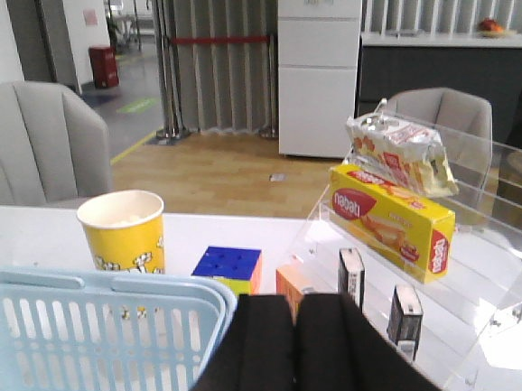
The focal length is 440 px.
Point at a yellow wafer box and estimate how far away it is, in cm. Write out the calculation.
Pixel: (408, 228)
Edge pixels: (375, 248), (405, 187)
Apparent span = √((405 - 375)² + (248 - 187)²) = 68 px
Physical span ≈ 8.9 cm
Depth = focal length × physical span / apparent span = 440 × 8.9 / 68 = 57.6 cm
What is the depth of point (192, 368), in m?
0.496
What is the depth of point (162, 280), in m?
0.466
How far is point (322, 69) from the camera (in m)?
3.230
